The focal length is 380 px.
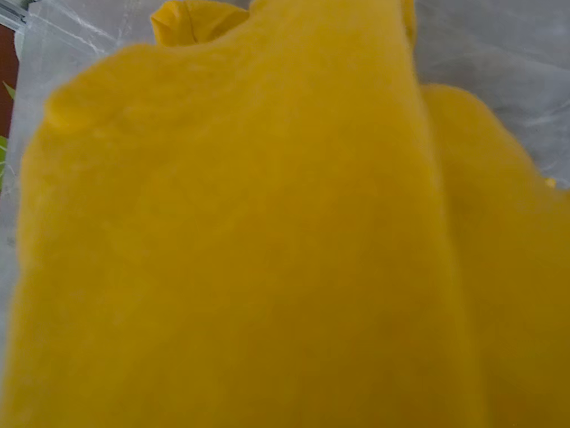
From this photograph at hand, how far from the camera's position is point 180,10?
0.532 ft

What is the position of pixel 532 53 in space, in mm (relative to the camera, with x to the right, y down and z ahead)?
(93, -57, 137)

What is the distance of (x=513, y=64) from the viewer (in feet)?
0.458

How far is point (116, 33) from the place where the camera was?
22.7cm

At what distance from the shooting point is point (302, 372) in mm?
85

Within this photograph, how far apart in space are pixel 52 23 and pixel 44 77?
37 millimetres

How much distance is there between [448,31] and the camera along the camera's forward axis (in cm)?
14.9

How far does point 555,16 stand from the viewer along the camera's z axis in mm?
135

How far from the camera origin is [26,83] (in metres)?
0.261

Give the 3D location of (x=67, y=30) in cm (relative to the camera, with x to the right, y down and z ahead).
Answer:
(-15.0, -11.9, 24.6)

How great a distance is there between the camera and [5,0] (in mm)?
289

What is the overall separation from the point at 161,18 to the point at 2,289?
200 mm

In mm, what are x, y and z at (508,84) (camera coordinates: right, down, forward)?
(85, -47, 140)

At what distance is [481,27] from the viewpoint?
144mm
